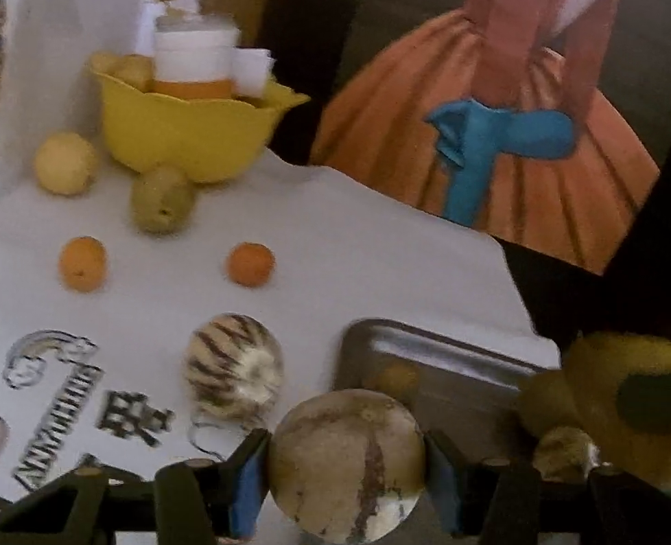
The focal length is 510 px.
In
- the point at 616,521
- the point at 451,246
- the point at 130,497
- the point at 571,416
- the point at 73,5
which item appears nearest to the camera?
the point at 616,521

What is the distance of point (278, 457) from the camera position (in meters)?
0.13

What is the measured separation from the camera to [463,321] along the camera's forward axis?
0.41 metres

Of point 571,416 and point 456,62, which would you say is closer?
point 571,416

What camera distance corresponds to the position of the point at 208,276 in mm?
365

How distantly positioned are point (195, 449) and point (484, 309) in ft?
0.98

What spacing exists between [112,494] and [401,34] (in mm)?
780

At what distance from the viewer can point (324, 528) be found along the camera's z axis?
0.408ft

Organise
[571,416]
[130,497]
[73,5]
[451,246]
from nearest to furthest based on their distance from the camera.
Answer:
1. [130,497]
2. [571,416]
3. [73,5]
4. [451,246]

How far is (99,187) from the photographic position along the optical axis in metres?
0.43

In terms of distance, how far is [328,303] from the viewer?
38.1cm

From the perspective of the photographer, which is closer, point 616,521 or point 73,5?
point 616,521

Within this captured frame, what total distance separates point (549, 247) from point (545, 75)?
1.046 feet

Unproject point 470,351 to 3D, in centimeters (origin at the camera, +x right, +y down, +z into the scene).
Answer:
(9.7, 5.6, 35.4)

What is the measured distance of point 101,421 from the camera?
0.23m

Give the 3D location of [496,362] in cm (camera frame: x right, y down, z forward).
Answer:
(11.7, 6.5, 35.3)

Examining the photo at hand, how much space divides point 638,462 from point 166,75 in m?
0.46

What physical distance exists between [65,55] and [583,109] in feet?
2.49

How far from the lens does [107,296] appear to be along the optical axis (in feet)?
1.02

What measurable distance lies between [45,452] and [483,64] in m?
0.78

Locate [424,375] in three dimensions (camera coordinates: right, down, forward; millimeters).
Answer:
(60, 69, 336)

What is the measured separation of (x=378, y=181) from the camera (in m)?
0.86

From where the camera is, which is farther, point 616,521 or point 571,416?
point 571,416
